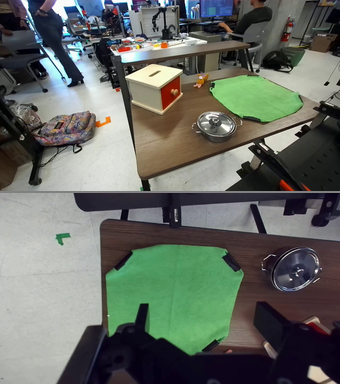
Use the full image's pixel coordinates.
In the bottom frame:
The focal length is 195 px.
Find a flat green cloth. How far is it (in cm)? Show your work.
Location: (174, 294)
Edges: (105, 278), (233, 307)
Apparent size = sqrt((233 - 105)**2 + (307 - 278)**2) = 131 px
Real size ~ 30.9 cm
Depth = focal length * real size / apparent size = 195 * 30.9 / 131 = 46.0 cm
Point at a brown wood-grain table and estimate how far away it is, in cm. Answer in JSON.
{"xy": [252, 246], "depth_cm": 42.2}
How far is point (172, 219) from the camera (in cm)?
32.8
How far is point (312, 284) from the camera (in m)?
0.464
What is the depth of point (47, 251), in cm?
113.0
